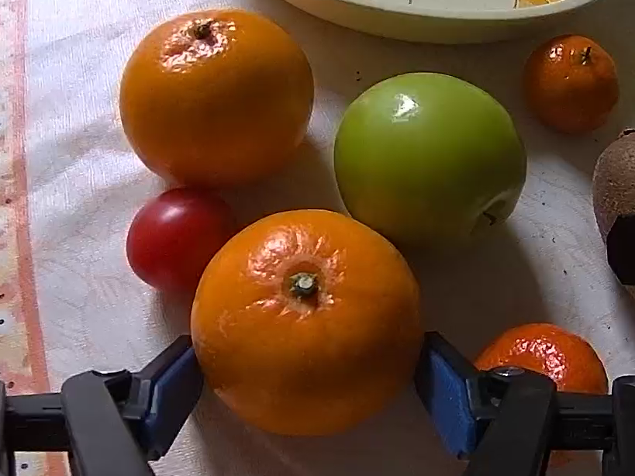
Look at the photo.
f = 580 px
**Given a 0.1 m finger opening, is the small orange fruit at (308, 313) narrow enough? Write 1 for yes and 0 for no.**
1

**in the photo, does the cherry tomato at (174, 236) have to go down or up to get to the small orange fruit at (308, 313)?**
down

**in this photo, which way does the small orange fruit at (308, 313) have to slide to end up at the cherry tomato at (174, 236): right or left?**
left

